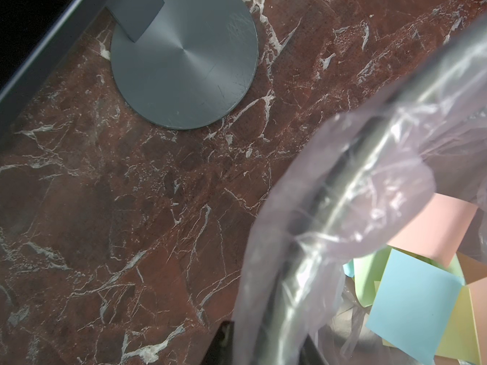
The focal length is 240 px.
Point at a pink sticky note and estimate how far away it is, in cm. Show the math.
Pixel: (431, 237)
Opposite edges: (418, 254), (447, 196)
Size in pixels = √((447 - 418)² + (254 - 196)²) = 65 px
Physical size ≈ 5.3 cm
Depth = focal length × physical size / size in pixels = 240 × 5.3 / 65 = 19.6 cm
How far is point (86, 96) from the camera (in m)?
0.34
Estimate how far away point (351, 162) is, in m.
0.06
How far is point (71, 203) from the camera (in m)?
0.33
